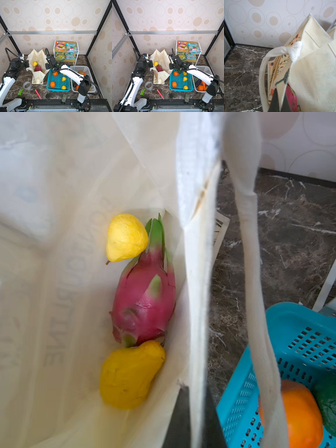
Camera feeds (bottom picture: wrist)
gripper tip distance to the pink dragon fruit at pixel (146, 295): 13.5 centimeters
